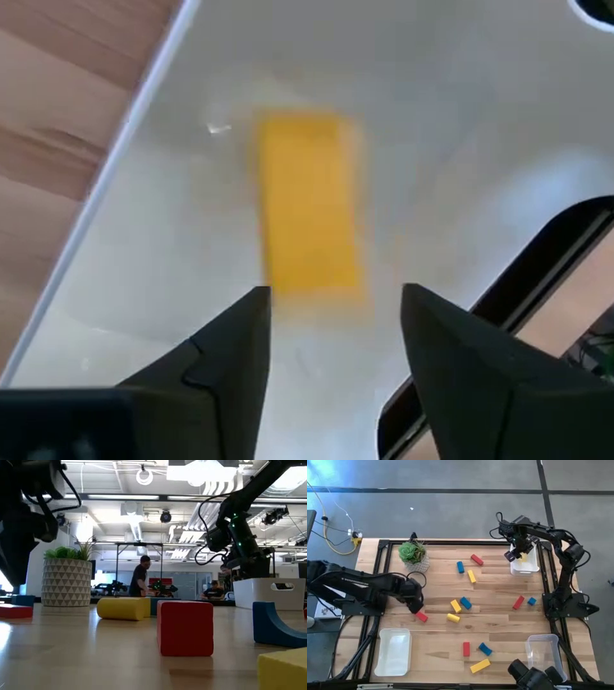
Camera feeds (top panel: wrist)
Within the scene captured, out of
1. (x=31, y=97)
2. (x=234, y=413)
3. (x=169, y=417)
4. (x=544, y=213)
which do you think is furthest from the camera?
(x=544, y=213)

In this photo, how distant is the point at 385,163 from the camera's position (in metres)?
0.182

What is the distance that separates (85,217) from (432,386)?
130 millimetres

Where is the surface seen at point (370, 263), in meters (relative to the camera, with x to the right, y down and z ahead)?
(0.032, 0.017, 0.211)

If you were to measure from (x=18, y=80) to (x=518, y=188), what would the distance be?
176mm

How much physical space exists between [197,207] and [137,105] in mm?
46

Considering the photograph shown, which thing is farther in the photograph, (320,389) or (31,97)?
(320,389)

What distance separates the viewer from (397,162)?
0.184 m

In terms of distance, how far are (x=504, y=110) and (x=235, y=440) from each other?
0.172 meters

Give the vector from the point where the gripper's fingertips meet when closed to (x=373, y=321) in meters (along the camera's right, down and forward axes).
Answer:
(0.028, 0.032, 0.122)

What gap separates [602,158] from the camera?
0.140 meters

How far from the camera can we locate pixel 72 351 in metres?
0.179

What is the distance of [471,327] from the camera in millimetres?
80

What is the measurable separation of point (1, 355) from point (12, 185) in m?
0.081

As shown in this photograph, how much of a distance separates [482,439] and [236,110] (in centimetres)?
12.3

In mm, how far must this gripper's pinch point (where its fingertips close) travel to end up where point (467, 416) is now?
44

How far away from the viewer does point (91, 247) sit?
0.511 feet

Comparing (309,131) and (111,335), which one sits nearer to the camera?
(309,131)

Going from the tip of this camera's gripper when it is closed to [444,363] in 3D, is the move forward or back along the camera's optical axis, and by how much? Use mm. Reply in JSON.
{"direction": "back", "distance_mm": 29}

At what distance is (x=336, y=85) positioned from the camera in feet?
0.511

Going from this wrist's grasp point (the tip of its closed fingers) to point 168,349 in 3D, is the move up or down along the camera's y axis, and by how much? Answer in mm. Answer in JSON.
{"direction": "down", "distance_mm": 39}

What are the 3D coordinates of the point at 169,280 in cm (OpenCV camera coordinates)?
(-5.9, 2.2, 17.7)

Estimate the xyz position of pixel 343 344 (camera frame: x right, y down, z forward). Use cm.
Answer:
(2.0, 6.4, 23.3)

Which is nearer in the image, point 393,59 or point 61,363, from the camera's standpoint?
point 393,59

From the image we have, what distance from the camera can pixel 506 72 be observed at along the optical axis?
17.2cm

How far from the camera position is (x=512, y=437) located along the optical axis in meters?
0.060

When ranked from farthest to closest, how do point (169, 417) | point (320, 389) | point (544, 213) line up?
point (320, 389)
point (544, 213)
point (169, 417)
